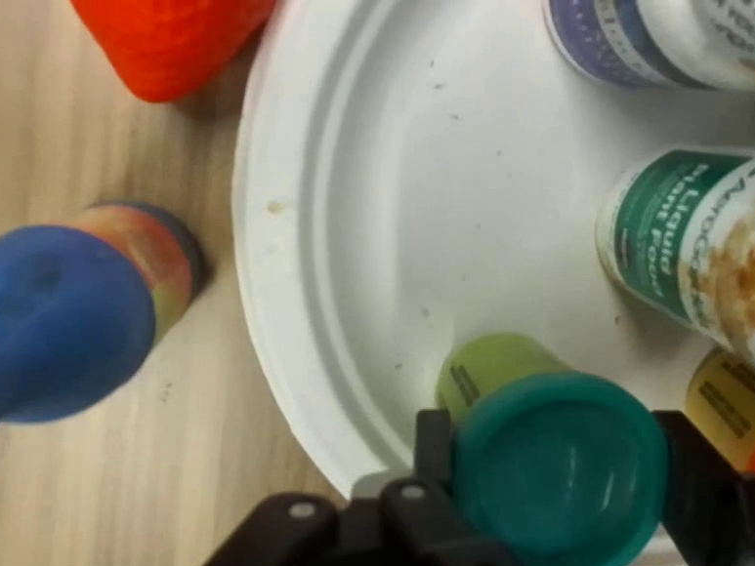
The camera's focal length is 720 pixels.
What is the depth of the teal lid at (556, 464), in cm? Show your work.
Physical span ≈ 4.7 cm
Opposite edges: (483, 398), (645, 544)
Span in pixels = sqrt((645 - 483)^2 + (544 - 398)^2) = 218 px
Depth = focal length * physical span / span in pixels = 720 * 4.7 / 218 = 15.5 cm
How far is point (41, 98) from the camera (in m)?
0.170
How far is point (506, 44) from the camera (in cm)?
17.4
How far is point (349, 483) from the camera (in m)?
0.188
